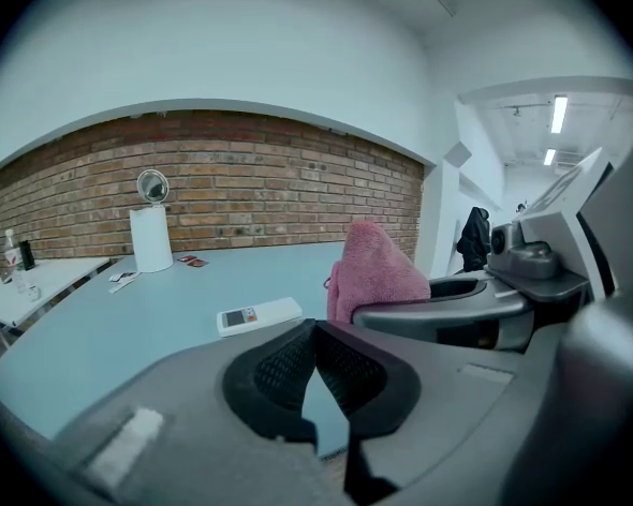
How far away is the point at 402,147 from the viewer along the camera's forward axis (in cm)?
88.6

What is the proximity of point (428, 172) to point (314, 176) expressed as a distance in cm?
111.3

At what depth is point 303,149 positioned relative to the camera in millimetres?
751

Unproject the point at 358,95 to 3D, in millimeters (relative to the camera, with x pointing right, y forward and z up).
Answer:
(243, 659, 872)

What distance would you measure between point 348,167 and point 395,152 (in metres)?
0.49

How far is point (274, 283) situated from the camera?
43.7cm

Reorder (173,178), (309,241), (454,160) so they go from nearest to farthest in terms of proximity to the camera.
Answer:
(173,178) → (309,241) → (454,160)

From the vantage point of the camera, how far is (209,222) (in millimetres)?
657

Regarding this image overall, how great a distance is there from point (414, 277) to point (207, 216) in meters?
0.81

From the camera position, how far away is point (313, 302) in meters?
0.36

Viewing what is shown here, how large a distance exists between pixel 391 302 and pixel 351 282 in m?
0.03

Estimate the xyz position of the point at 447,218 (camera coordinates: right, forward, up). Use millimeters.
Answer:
(1198, 1226, 300)

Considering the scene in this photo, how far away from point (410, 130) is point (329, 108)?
0.68m

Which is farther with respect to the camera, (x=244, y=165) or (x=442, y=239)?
(x=442, y=239)

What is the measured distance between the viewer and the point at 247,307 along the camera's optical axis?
1.064 ft

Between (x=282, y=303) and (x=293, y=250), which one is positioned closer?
(x=282, y=303)

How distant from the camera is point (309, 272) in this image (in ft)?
1.71

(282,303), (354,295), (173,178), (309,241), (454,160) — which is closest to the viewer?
(354,295)

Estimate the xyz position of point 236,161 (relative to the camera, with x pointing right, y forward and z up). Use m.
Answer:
(-0.370, 0.635, 0.421)

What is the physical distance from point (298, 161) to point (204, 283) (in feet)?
2.32

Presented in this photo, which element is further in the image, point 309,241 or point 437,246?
point 437,246

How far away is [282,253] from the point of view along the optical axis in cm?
69.9

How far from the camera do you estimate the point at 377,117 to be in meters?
0.74
